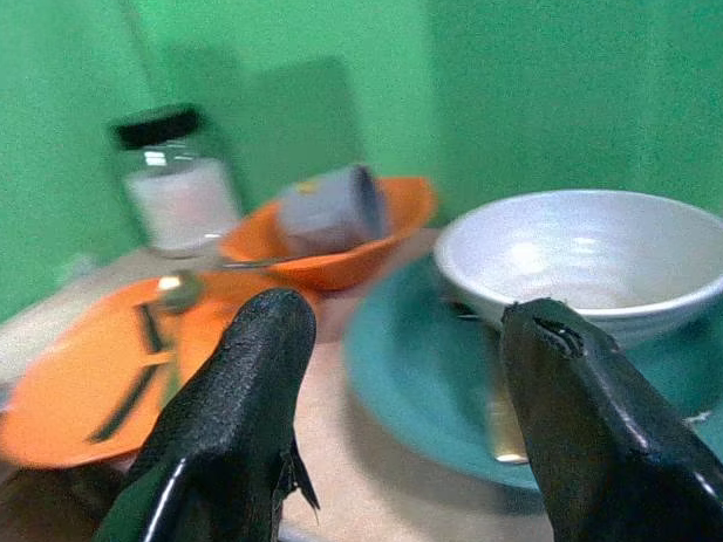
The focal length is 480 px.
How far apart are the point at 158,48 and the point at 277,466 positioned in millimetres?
590

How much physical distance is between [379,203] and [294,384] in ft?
1.196

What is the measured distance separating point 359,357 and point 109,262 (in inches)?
16.17

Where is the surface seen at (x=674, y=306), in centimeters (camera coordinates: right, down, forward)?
(13.6, 1.5, 20.5)

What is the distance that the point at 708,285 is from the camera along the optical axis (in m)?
0.212

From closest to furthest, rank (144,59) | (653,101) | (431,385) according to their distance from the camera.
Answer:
(431,385), (653,101), (144,59)

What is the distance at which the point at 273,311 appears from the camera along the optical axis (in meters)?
0.087

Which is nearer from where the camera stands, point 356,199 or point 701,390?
point 701,390

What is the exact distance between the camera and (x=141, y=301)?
438 millimetres

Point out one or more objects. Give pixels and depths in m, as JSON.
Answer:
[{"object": "white bowl", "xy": [592, 258], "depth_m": 0.312}]

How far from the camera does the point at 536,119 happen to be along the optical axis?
39.0 cm

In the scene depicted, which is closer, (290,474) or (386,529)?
(290,474)

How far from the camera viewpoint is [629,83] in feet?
1.142

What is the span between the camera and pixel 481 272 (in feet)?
0.994

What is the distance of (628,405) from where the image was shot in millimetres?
63

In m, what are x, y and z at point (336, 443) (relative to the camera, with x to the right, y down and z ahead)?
(-0.013, 0.094, 0.259)

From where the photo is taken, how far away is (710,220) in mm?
260

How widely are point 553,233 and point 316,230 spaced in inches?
7.01
